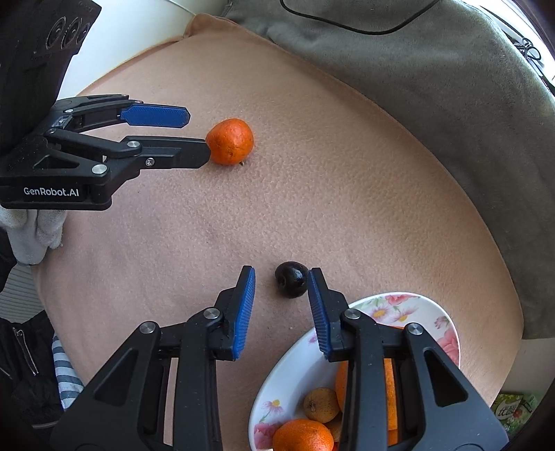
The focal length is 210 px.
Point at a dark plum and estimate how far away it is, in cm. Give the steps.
Position in the image: (291, 279)
Opposite edges: (291, 261), (291, 298)
Apparent size = 298 - 261 = 37 px
Physical size ≈ 2.5 cm
Distance from the camera = focal length · physical size / apparent size = 210 · 2.5 / 37 = 14.2 cm
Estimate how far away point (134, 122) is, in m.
0.12
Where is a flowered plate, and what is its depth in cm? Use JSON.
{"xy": [433, 312], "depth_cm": 12.0}
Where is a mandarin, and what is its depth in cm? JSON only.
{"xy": [229, 141], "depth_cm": 15.1}
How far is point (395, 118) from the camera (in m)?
0.20
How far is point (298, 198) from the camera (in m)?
0.17
